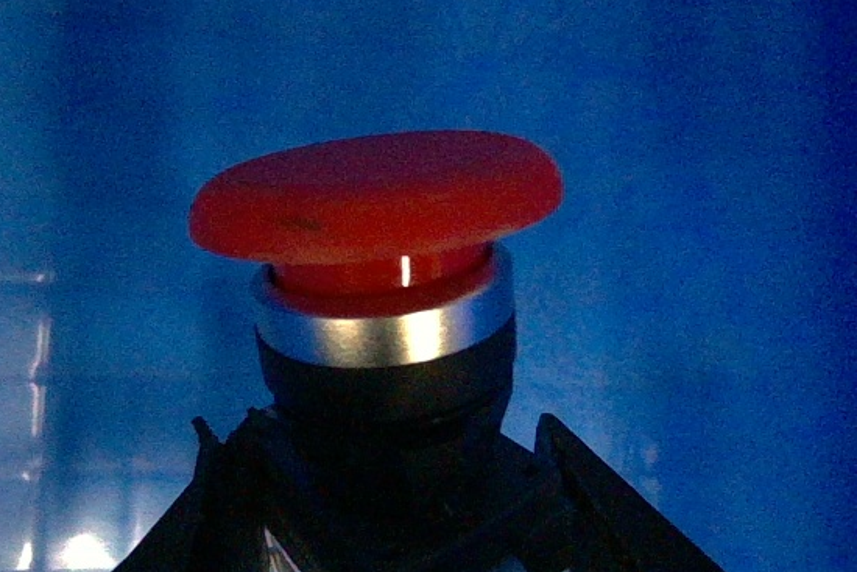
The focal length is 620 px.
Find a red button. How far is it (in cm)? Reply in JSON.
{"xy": [387, 212], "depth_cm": 6.4}
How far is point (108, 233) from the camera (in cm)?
18.1
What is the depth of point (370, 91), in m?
0.20
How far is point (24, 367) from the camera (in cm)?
17.5
